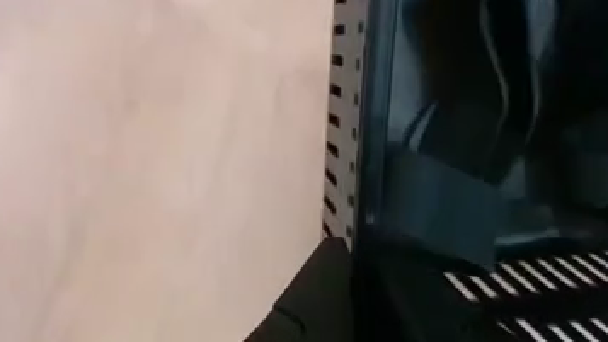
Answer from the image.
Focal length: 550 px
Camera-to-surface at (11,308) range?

~0.218 m.

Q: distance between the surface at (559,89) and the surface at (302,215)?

~0.111 m.

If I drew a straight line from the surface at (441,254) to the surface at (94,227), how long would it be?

~0.144 m.

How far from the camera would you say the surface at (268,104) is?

~0.243 m.

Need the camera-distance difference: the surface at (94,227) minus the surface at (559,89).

~0.040 m.

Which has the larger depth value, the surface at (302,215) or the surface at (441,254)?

The surface at (302,215).

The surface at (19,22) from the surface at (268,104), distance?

~0.114 m.

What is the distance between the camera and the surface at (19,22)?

~0.237 m.

